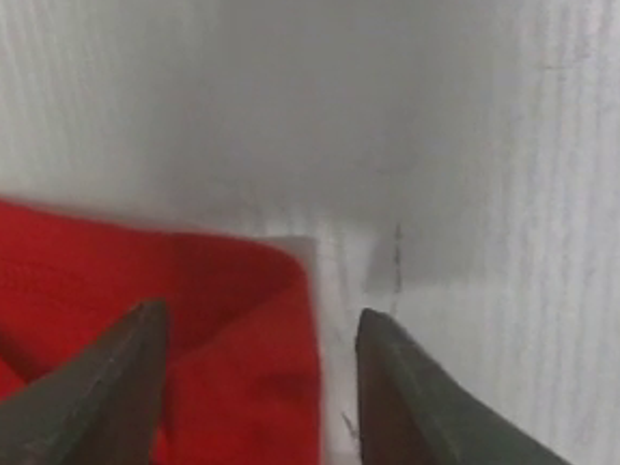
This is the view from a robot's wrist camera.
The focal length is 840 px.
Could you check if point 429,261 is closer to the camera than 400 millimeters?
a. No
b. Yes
b. Yes
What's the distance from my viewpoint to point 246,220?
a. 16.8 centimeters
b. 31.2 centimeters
a. 16.8 centimeters
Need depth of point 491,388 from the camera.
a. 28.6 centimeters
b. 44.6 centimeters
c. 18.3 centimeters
c. 18.3 centimeters
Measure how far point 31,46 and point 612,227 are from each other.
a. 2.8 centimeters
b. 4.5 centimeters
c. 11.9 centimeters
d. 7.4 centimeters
c. 11.9 centimeters
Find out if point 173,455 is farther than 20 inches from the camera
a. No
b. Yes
a. No
